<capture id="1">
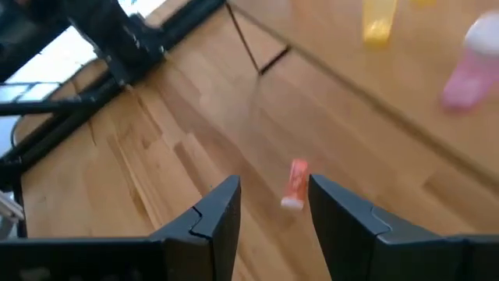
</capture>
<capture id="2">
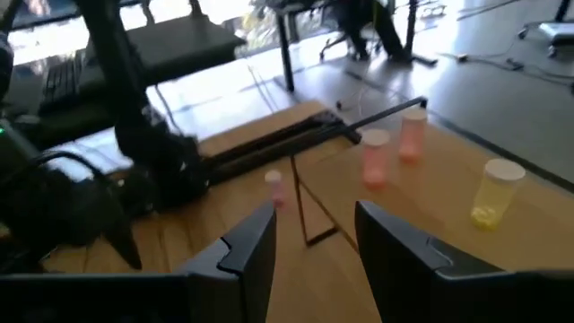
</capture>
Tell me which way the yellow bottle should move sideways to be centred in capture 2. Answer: left
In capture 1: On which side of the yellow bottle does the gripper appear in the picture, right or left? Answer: left
